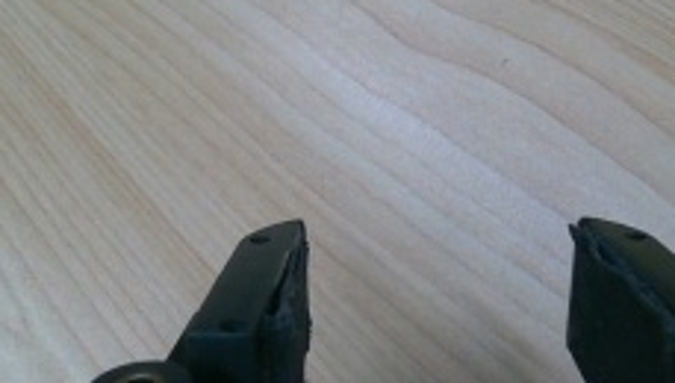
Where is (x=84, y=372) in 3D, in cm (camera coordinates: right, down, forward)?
(-5.1, 3.7, 13.1)

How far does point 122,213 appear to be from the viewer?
14.7cm

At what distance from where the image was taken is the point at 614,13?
153mm

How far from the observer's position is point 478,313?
0.125 m

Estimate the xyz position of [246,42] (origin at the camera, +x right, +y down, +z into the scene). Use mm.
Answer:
(-22, -37, 164)

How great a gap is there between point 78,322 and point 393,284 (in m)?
0.066

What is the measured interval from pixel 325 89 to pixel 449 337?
66 mm

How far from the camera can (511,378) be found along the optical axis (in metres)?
0.119

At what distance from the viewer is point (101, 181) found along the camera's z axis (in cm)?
15.1

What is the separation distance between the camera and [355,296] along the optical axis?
5.14 inches

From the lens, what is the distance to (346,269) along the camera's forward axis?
0.133 meters

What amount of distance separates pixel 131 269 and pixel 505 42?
0.329 ft

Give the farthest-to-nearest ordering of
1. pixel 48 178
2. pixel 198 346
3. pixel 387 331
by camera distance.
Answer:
pixel 48 178, pixel 387 331, pixel 198 346

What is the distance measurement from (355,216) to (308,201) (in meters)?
0.011

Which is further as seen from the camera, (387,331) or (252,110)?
(252,110)

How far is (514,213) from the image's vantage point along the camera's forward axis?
0.134m

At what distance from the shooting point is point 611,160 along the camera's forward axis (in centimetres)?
13.6

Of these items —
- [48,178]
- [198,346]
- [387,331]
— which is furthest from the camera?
[48,178]

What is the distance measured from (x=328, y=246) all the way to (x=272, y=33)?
60 millimetres

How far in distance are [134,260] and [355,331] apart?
0.051 metres

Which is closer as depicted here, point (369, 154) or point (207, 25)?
point (369, 154)

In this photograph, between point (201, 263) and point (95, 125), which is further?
point (95, 125)

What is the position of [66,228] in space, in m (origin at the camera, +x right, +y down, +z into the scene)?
(-0.060, 0.008, 0.147)
